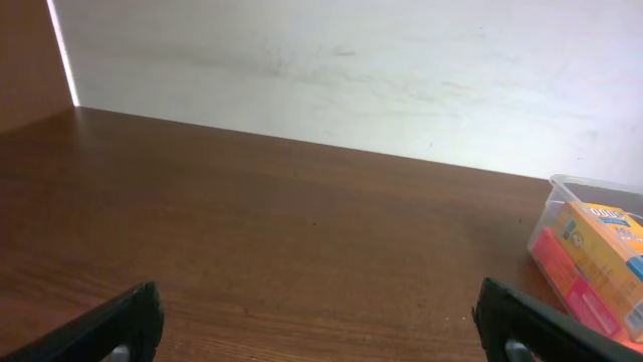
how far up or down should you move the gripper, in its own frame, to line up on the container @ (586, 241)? 12.5 cm down
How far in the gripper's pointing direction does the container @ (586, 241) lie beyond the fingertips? approx. 19.5 cm
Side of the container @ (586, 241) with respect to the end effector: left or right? right
